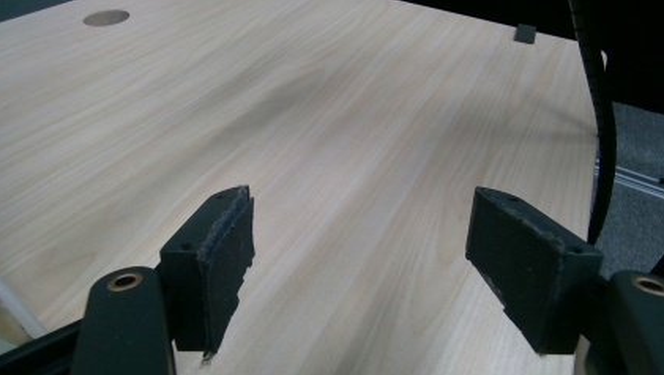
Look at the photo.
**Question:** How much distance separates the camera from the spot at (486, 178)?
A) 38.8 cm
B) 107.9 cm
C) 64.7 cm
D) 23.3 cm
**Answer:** D

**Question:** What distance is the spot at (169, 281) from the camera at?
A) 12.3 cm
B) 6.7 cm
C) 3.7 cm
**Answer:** B

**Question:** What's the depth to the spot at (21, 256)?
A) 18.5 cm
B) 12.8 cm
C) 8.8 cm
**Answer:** A

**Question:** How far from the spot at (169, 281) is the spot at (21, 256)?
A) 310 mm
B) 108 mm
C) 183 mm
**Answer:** C

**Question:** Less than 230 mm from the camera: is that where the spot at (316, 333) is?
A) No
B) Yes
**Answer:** B

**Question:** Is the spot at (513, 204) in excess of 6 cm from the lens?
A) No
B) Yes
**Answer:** B

